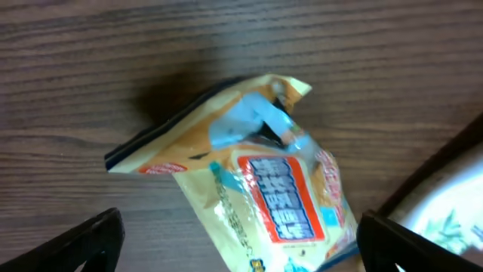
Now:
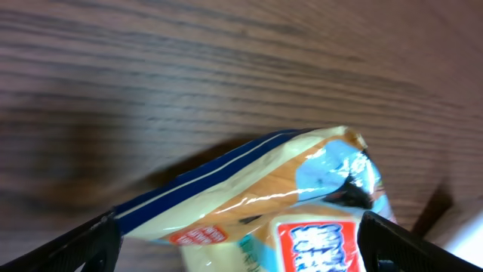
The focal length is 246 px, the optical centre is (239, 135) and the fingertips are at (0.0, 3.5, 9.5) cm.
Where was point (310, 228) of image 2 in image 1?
[263, 160]
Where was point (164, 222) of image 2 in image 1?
[127, 164]
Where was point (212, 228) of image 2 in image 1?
[169, 164]
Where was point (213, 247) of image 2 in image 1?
[191, 172]
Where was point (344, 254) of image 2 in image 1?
[294, 179]
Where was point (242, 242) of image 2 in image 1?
[214, 168]
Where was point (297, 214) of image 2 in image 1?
[246, 150]
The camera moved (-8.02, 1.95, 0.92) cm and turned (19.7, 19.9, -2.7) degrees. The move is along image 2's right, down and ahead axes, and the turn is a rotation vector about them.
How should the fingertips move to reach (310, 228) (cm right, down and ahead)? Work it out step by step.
Match in image 1: (263, 160)
Lens distortion: small
Without the rotation = (263, 160) rotated by (-19.7, -19.9, 2.7) degrees = (170, 255)
Disparity in x = 170 - 310 = -140 px
Pixels from centre = 170 - 239 = -69 px
Depth = (focal length * move right - pixels from centre * move ahead) / disparity = (246 * (-8.02) - (-69) * 0.92) / (-140) = (-1972.92 - (-63.48)) / (-140) = -1909.44 / (-140) = 13.6 cm
Right of the camera = (x - centre x) * depth / focal length = (310 - 239) * 13.6 / 246 = 3.9 cm
Down from the camera = (y - centre y) * depth / focal length = (228 - 135) * 13.6 / 246 = 5.1 cm
Offset = (right, down, depth) - fingertips = (3.9, 5.1, 13.6) - (0.0, 3.5, 9.5) = (3.9, 1.6, 4.1) cm
Is that point where the fingertips would close? no
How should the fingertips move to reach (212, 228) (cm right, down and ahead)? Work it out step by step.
Match in image 1: (169, 164)
Lens distortion: small
Without the rotation = (169, 164) rotated by (-19.7, -19.9, 2.7) degrees = (40, 267)
Disparity in x = 40 - 212 = -172 px
Pixels from centre = 40 - 239 = -199 px
Depth = (focal length * move right - pixels from centre * move ahead) / disparity = (246 * (-8.02) - (-199) * 0.92) / (-172) = (-1972.92 - (-183.08)) / (-172) = -1789.84 / (-172) = 10.4 cm
Right of the camera = (x - centre x) * depth / focal length = (212 - 239) * 10.4 / 246 = -1.1 cm
Down from the camera = (y - centre y) * depth / focal length = (228 - 135) * 10.4 / 246 = 3.9 cm
Offset = (right, down, depth) - fingertips = (-1.1, 3.9, 10.4) - (0.0, 3.5, 9.5) = (-1.1, 0.4, 0.9) cm
Is that point where the fingertips would close? maybe
